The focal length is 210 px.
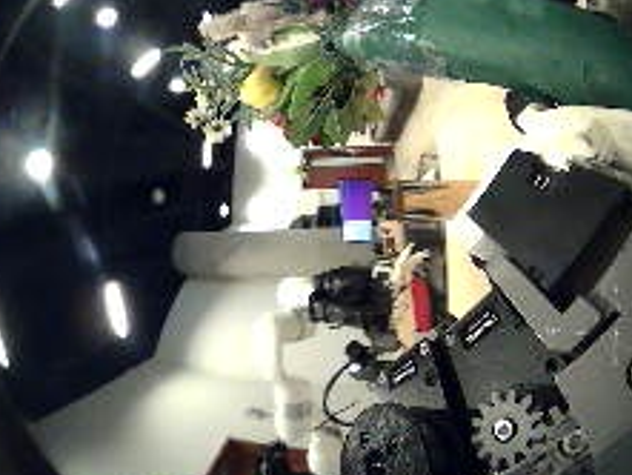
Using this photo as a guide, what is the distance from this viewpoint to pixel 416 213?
0.46 metres

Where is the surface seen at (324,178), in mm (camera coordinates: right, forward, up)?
(159, 4512, 1238)

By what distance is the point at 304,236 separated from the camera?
2.76 m

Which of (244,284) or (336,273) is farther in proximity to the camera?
(244,284)

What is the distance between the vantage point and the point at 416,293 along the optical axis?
5.907 ft

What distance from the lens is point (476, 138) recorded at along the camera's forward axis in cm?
49.6

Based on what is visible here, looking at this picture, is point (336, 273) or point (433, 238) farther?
point (433, 238)

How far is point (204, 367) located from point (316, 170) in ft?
12.91

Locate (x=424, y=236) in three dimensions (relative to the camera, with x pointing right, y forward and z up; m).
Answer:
(1.333, 2.466, -0.001)

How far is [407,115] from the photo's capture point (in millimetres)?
3021

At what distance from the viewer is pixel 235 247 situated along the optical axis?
2.88 metres

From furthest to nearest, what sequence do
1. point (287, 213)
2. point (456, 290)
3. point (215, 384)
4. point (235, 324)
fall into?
point (287, 213) → point (235, 324) → point (215, 384) → point (456, 290)

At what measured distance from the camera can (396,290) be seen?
0.31m

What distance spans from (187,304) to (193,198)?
1784 mm

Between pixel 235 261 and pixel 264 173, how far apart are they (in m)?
2.35

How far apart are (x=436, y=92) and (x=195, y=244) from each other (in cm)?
369.6

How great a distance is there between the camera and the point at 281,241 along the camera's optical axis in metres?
2.80

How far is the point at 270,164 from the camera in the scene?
4518 millimetres

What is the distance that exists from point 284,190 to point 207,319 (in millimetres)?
2861

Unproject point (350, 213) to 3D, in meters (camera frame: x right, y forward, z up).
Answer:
(0.366, 2.322, 0.261)

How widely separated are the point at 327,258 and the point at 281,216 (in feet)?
6.96

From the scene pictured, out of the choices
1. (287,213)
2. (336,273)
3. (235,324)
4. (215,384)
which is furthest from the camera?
(287,213)

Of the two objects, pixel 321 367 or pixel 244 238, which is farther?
pixel 244 238
